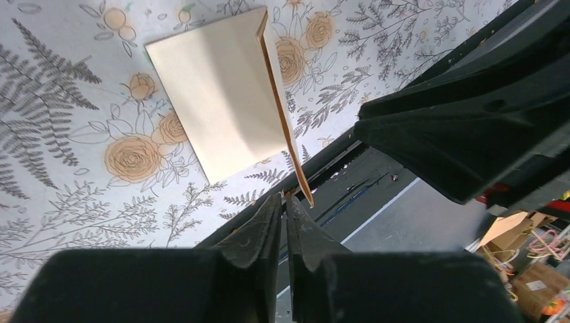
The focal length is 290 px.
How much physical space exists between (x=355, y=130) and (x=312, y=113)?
0.366 ft

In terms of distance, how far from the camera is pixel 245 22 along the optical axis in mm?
220

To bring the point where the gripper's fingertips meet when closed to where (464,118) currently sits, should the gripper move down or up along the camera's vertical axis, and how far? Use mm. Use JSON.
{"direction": "up", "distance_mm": 41}

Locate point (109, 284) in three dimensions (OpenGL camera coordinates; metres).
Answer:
(-0.019, -0.013, -0.031)

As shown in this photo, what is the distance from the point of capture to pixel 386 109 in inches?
7.46

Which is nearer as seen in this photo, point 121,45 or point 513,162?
point 513,162

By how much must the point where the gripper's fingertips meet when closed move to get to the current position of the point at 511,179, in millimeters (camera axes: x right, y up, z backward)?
(124, 11, -5)

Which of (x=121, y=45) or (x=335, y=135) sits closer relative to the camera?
(x=121, y=45)

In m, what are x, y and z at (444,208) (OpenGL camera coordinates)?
(0.300, -0.084, -0.544)

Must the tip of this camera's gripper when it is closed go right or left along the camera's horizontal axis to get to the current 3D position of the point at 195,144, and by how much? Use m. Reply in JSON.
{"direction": "left", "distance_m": 0.075}

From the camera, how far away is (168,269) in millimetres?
32

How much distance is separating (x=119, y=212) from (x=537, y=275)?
3804 millimetres

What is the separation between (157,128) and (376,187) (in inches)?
11.43

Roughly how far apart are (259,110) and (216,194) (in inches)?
3.55

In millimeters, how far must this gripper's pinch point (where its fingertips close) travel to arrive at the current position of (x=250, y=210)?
171

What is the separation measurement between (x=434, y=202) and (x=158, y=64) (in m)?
0.486

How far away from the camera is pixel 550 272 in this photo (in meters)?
2.827

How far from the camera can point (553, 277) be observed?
2777 millimetres

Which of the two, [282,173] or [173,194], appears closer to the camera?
[173,194]

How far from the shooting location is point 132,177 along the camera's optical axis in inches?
9.13

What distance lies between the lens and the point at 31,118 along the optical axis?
0.183m

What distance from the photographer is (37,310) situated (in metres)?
0.029

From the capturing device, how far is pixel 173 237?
278 millimetres

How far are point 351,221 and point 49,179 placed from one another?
0.339 meters

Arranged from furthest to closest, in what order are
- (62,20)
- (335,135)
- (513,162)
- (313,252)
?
(335,135), (62,20), (513,162), (313,252)

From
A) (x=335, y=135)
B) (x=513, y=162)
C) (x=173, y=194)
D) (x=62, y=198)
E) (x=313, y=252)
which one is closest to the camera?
(x=313, y=252)

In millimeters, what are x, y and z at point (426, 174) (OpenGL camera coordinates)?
(86, -6, -178)
